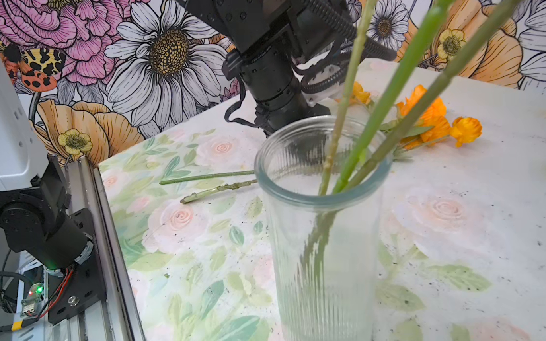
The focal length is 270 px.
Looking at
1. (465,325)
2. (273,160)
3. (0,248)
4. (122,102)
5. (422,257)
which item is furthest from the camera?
(122,102)

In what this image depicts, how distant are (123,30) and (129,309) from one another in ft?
1.73

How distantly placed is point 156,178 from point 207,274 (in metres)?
0.25

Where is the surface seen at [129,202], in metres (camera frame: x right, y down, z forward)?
(-0.259, 0.055, 0.457)

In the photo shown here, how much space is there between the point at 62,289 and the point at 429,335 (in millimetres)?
437

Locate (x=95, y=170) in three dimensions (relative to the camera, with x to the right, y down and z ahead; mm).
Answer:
(-395, 0, 566)

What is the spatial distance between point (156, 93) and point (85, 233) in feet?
1.25

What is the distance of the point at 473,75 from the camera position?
60.0 cm

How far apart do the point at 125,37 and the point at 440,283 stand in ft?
2.24

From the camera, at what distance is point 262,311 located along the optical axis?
0.922ft

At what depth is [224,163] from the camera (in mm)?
500

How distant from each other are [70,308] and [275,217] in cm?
33.8

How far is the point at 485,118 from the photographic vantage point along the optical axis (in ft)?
1.58

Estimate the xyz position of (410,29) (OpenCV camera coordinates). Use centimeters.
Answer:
(30.7, -29.1, 67.2)

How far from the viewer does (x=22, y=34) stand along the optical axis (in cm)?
48.2

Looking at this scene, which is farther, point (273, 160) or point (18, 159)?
point (18, 159)

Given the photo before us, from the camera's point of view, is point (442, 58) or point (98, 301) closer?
point (98, 301)

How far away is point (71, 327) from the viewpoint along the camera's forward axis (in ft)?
0.96

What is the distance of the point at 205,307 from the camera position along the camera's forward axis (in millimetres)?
292

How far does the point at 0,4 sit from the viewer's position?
45.6cm

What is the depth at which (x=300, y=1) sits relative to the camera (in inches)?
11.50

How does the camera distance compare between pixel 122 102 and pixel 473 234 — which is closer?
pixel 473 234

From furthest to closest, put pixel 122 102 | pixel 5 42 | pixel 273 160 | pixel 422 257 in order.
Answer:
1. pixel 122 102
2. pixel 5 42
3. pixel 422 257
4. pixel 273 160
